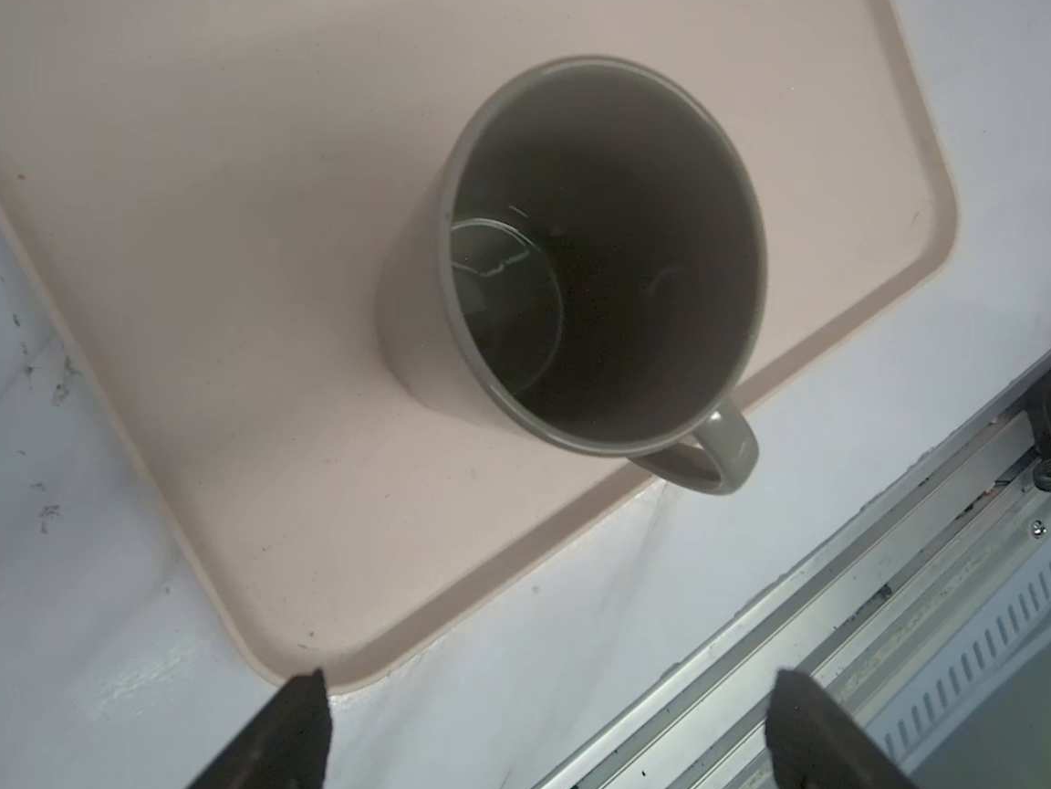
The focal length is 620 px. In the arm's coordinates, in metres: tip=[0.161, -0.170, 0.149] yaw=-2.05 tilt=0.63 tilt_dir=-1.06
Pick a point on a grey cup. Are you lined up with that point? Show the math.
Grey cup: pixel (533, 344)
Spot straight below the gripper: (401, 531)
Offset right in the image ≈ 0.048 m
Offset up in the image ≈ 0.064 m
Image right, in the arm's axes = (cos(yaw), sin(yaw)) = (cos(-2.05), sin(-2.05)) = (-0.461, -0.887)
Image up, in the arm's axes = (-sin(yaw), cos(yaw)) = (0.887, -0.461)
Move = offset right * image right + offset up * image up = 0.048 * (-0.461, -0.887) + 0.064 * (0.887, -0.461) = (0.035, -0.072) m
Target = tip + move = (0.161, -0.170) + (0.035, -0.072) = (0.196, -0.242) m
Distance to move = sqrt(0.035^2 + (-0.072)^2) = 0.080 m
Lined up (within 0.02 m)? 0.080 >= 0.02, so no
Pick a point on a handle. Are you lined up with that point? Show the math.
Handle: pixel (715, 466)
Spot straight below the gripper: (401, 531)
Offset right in the image ≈ 0.068 m
Offset up in the image ≈ 0.028 m
Image right, in the arm's axes = (cos(yaw), sin(yaw)) = (cos(-2.05), sin(-2.05)) = (-0.461, -0.887)
Image up, in the arm's axes = (-sin(yaw), cos(yaw)) = (0.887, -0.461)
Move = offset right * image right + offset up * image up = 0.068 * (-0.461, -0.887) + 0.028 * (0.887, -0.461) = (-0.007, -0.073) m
Target = tip + move = (0.161, -0.170) + (-0.007, -0.073) = (0.154, -0.243) m
Distance to move = sqrt((-0.007)^2 + (-0.073)^2) = 0.073 m
Lined up (within 0.02 m)? 0.073 >= 0.02, so no
